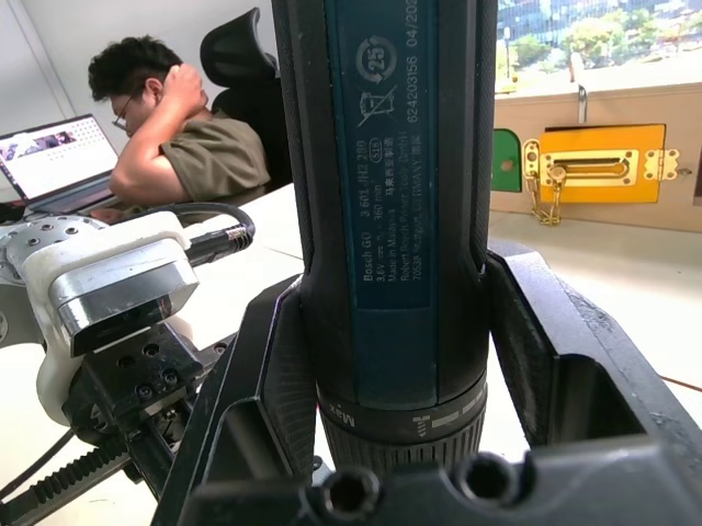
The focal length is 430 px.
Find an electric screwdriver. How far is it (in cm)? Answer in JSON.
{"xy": [388, 103], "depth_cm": 6.3}
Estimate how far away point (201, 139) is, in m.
0.91
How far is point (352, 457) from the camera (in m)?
0.09
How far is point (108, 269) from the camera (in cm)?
13.8
